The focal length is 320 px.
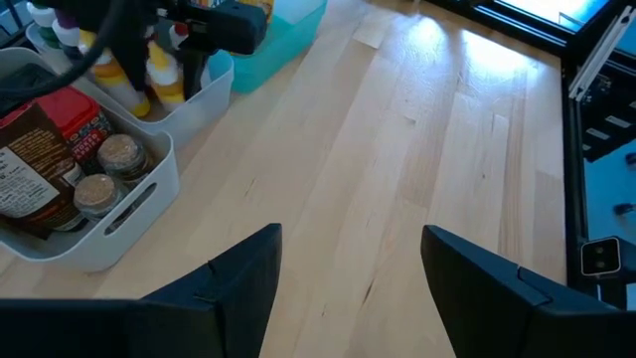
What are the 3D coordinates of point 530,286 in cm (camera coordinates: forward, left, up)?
(6.4, -4.2, -2.1)

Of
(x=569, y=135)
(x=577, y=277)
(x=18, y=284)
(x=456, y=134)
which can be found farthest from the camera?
(x=569, y=135)

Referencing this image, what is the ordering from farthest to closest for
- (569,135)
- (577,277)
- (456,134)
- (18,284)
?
(569,135)
(456,134)
(577,277)
(18,284)

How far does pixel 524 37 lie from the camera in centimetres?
61.3

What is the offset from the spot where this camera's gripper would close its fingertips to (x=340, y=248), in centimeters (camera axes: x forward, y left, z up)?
(24.5, -1.1, -5.3)

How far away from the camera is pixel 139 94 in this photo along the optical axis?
1.158 ft

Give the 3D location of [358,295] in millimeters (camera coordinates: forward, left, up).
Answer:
(334, -39, -118)

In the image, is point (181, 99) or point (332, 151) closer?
point (181, 99)

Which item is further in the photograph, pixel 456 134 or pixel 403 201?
pixel 456 134

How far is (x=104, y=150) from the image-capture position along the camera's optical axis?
0.955ft

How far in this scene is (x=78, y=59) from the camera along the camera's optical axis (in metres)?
0.32

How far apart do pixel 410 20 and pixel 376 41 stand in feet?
0.34

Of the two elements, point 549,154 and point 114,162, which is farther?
point 549,154

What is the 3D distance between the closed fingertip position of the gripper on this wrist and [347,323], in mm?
243

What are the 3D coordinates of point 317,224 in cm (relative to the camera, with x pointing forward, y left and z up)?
(36.3, 0.4, -4.7)

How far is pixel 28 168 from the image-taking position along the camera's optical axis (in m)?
0.25

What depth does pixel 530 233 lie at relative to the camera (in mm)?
413

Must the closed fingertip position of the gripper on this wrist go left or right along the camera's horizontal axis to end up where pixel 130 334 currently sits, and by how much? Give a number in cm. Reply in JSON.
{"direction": "left", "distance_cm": 3.2}

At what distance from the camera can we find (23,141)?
23.4cm

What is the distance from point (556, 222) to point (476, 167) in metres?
0.13

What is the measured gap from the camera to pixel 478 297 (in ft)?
0.24

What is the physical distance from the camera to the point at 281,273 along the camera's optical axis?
33.0 cm

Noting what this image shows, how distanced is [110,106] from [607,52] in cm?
74.2

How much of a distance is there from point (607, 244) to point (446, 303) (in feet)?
1.35

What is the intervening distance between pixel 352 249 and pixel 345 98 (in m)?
0.22

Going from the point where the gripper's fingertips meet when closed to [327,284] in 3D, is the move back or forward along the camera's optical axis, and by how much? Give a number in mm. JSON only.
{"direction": "forward", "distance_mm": 224}

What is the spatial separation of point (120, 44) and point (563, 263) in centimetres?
55.3
